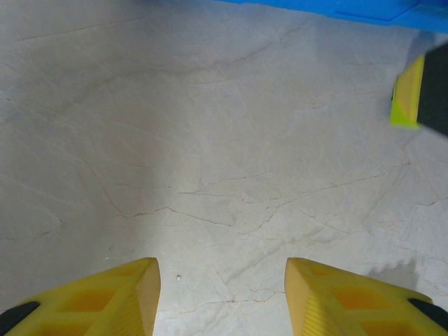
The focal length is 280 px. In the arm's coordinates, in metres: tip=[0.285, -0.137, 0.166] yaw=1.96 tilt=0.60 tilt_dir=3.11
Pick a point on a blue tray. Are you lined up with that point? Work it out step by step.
Blue tray: pixel (421, 14)
Where the gripper would land if lowered vertically: (174, 225)
Offset right in the picture ≈ 0.220 m
Offset up in the picture ≈ 0.191 m
Picture right, in the arm's axes = (cos(yaw), sin(yaw)) = (cos(1.96), sin(1.96)) = (-0.379, 0.925)
Picture up, in the arm's axes = (-sin(yaw), cos(yaw)) = (-0.925, -0.379)
Move = offset right * picture right + offset up * picture up = 0.220 * (-0.379, 0.925) + 0.191 * (-0.925, -0.379) = (-0.260, 0.131) m
Goal = tip + move = (0.285, -0.137) + (-0.260, 0.131) = (0.025, -0.006) m
Length of the move = sqrt((-0.260)^2 + 0.131^2) = 0.291 m
Lined up (within 0.02 m)? 0.291 >= 0.02, so no
